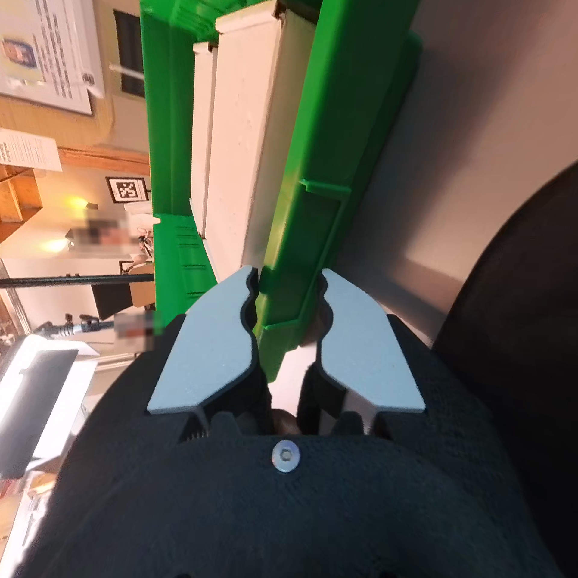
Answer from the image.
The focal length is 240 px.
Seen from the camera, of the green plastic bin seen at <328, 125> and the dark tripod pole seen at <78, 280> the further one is the dark tripod pole.
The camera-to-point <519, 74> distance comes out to 0.07 m.
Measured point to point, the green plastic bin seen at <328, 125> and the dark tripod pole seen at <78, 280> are 1.60 m apart.
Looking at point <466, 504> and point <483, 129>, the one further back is point <483, 129>.
